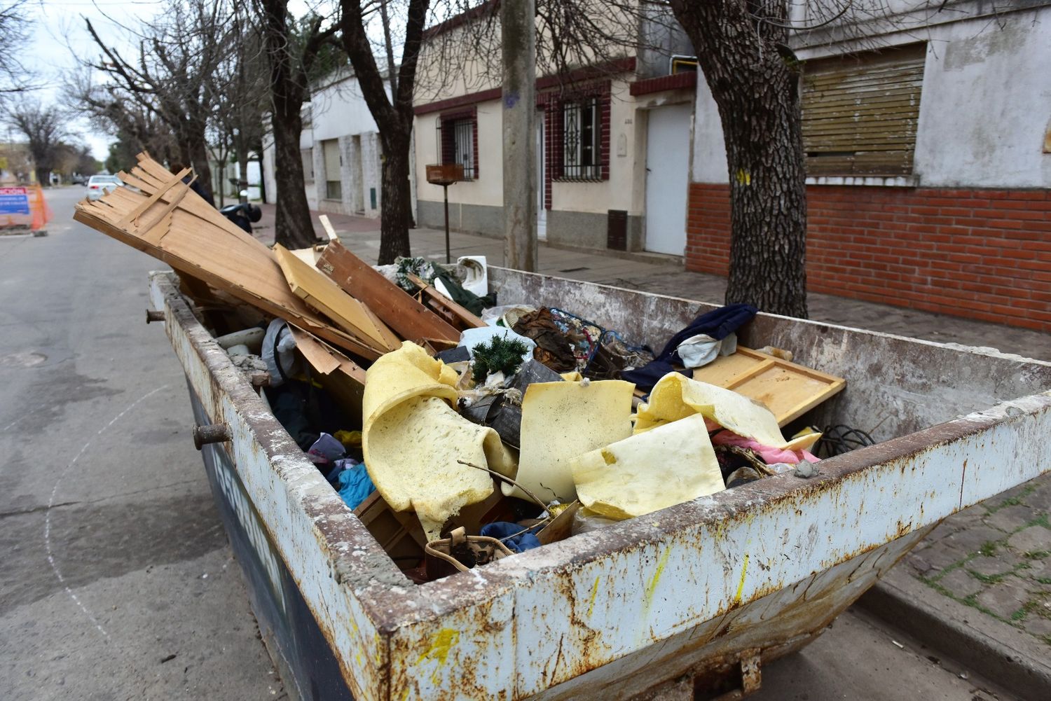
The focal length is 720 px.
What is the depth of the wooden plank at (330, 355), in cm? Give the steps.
Opposite edges: (293, 339), (364, 382)
Actual size ≈ 35.9 cm
Apparent size = √((364 - 293)² + (382 - 339)²) = 83 px
Distance = focal length · actual size / apparent size = 720 · 35.9 / 83 = 311.4 cm
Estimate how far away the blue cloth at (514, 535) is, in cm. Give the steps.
Opposite edges: (486, 524), (536, 547)
Actual size ≈ 14.2 cm
Apparent size = √((536 - 486)² + (547 - 524)²) = 55 px
Distance = focal length · actual size / apparent size = 720 · 14.2 / 55 = 185.9 cm
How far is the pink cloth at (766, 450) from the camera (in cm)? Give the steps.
Opposite edges: (713, 434), (818, 438)
Actual size ≈ 32.7 cm
Apparent size = √((818 - 713)² + (438 - 434)²) = 105 px
Distance = focal length · actual size / apparent size = 720 · 32.7 / 105 = 224.2 cm
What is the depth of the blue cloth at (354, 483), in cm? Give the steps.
Opposite edges: (340, 471), (358, 507)
Actual size ≈ 13.0 cm
Apparent size = √((358 - 340)² + (507 - 471)²) = 40 px
Distance = focal length · actual size / apparent size = 720 · 13.0 / 40 = 234.0 cm
